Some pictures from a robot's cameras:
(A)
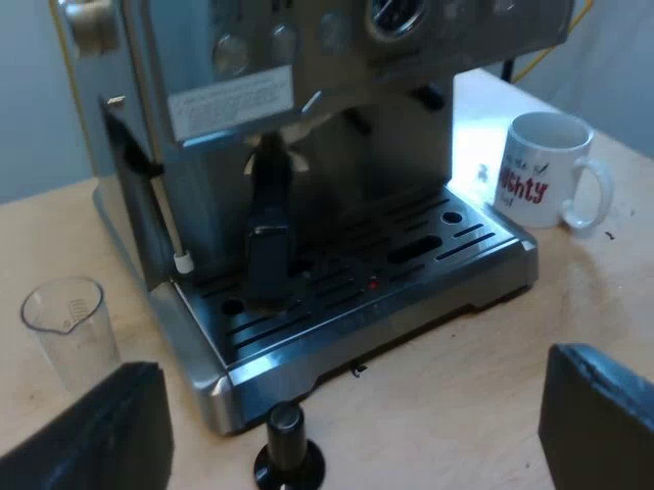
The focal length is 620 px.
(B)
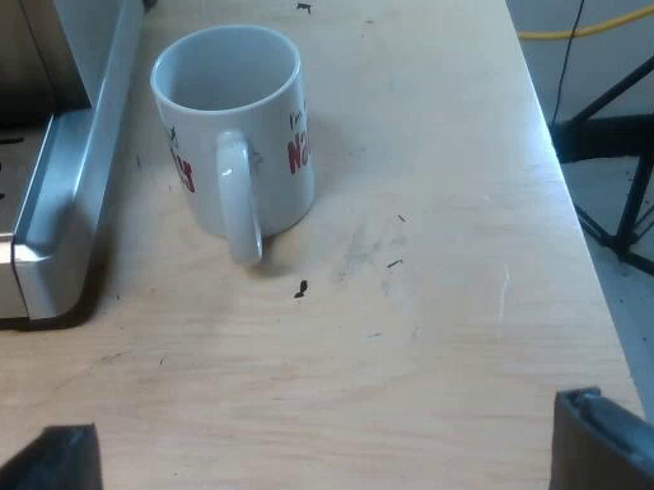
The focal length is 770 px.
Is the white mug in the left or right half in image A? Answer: right
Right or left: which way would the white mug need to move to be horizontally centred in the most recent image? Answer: right
